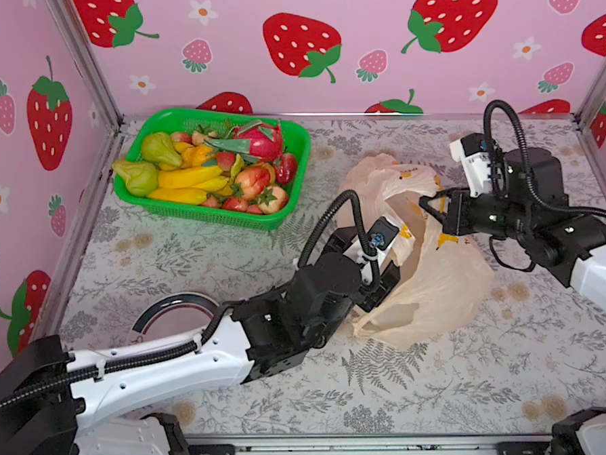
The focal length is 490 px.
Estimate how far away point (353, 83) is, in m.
1.203
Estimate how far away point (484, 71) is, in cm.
118.6
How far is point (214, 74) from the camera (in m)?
1.181
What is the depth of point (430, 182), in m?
0.764
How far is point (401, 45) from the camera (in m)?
1.126
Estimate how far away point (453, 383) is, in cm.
84.2
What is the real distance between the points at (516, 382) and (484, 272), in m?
0.199
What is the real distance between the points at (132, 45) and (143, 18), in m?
0.078
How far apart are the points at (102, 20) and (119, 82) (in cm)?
16.3
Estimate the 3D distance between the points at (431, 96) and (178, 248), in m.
0.701
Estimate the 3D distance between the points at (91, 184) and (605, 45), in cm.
122.9
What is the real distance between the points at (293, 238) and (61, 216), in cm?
49.4
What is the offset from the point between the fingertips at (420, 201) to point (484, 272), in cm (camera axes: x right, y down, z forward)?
11.3, 12.2, 2.9
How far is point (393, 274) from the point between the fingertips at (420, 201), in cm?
16.9
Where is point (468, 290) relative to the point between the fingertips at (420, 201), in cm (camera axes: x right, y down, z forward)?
8.3, 15.0, 1.7
